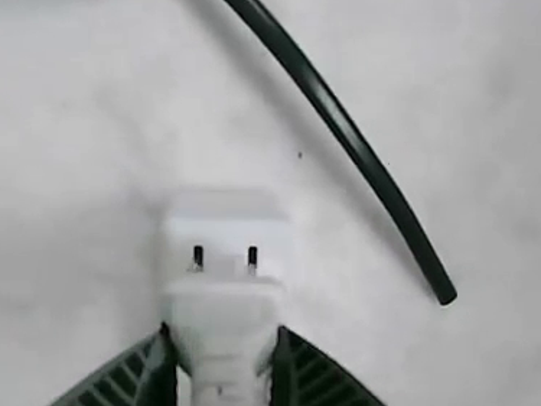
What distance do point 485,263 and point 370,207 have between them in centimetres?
3.5

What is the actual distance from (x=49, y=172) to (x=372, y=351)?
0.100m

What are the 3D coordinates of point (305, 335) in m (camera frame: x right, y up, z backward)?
(0.009, -0.037, -0.180)

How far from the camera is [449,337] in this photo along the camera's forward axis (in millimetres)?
184

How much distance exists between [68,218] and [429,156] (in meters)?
0.091

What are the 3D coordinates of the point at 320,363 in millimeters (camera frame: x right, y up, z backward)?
(9, -29, -120)

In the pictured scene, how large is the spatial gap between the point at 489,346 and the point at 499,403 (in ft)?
0.068

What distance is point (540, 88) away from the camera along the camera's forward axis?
0.524 feet

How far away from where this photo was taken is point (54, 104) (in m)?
0.151

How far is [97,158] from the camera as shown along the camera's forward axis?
157 millimetres

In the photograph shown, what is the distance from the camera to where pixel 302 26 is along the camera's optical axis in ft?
0.493

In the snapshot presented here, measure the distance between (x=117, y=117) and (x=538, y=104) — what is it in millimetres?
99

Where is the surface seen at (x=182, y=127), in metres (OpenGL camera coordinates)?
(-0.021, 0.018, -0.156)

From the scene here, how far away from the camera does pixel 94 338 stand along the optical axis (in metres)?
0.177

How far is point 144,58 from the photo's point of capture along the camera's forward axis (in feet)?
0.490

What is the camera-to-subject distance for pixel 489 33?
0.154 metres

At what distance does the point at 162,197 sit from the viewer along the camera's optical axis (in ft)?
0.532

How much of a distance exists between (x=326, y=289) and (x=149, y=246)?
0.159 ft
